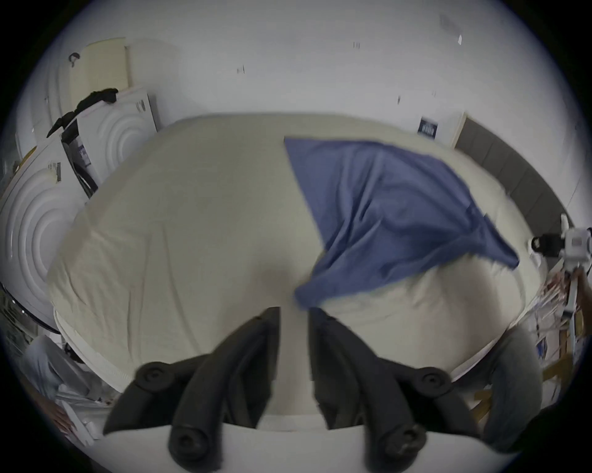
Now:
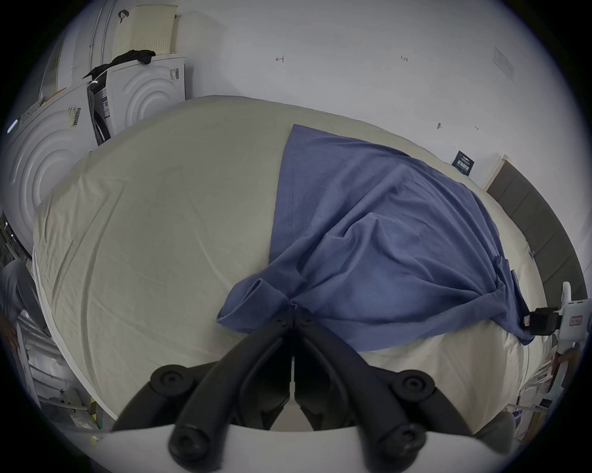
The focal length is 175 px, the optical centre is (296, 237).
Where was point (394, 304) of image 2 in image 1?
[403, 253]
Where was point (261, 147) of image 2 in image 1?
[273, 166]
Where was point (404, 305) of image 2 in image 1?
[409, 252]
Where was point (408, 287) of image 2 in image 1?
[408, 241]
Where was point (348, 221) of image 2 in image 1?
[362, 209]
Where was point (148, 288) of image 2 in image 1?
[255, 292]
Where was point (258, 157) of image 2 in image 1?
[276, 176]
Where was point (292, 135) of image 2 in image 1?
[289, 149]
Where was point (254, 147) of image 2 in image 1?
[266, 167]
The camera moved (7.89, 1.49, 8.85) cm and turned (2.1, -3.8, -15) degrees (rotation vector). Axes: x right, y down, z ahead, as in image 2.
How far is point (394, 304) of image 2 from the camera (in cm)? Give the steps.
Same point in image 1: (403, 253)
Lens distortion: too large to triangulate
Depth ~ 14.9 cm
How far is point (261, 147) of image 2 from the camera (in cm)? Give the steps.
Same point in image 1: (273, 166)
Lens distortion: too large to triangulate
Depth ~ 29.9 cm
